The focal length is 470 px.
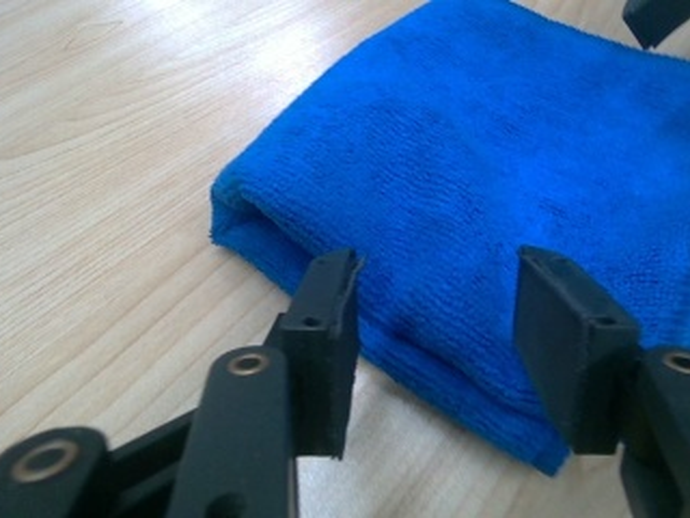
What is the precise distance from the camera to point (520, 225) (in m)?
0.127

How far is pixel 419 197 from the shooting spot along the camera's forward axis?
0.135m

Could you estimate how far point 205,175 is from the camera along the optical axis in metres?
0.185

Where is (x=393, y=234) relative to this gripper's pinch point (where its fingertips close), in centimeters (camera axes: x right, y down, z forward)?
(-0.7, -1.4, 1.8)

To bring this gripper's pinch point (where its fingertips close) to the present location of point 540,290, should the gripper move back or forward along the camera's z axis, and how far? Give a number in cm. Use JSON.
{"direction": "back", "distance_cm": 2.9}

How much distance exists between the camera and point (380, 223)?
5.14 inches

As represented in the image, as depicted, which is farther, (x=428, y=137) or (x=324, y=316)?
(x=428, y=137)

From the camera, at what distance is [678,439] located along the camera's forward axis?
5.0 centimetres

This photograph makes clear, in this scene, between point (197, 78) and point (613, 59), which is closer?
point (613, 59)

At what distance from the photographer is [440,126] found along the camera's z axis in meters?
0.148

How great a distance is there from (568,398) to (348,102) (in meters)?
0.110

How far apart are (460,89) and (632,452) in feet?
0.444

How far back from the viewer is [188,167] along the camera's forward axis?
7.44 inches

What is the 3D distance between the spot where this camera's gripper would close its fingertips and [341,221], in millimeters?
33

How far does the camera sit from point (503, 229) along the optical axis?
4.87 inches

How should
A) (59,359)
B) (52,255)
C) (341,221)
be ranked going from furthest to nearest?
(52,255), (59,359), (341,221)

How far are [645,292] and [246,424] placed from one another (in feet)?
0.320

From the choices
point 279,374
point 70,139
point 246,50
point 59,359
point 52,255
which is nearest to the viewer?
point 279,374

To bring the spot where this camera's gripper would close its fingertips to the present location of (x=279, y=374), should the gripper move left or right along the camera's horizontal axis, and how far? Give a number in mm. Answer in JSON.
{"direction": "left", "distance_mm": 30}

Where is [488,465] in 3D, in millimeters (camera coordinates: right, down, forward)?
(37, 53, 117)

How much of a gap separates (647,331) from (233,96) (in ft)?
0.600

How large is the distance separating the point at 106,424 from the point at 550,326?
0.122m

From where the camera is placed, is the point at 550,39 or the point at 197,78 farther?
the point at 197,78

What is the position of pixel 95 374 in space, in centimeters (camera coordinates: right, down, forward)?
(-7.3, 3.4, 14.6)

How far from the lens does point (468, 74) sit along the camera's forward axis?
17.0 centimetres

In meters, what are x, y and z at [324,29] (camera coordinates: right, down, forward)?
(-0.010, -0.113, 0.230)

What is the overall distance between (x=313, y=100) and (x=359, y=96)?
0.047ft
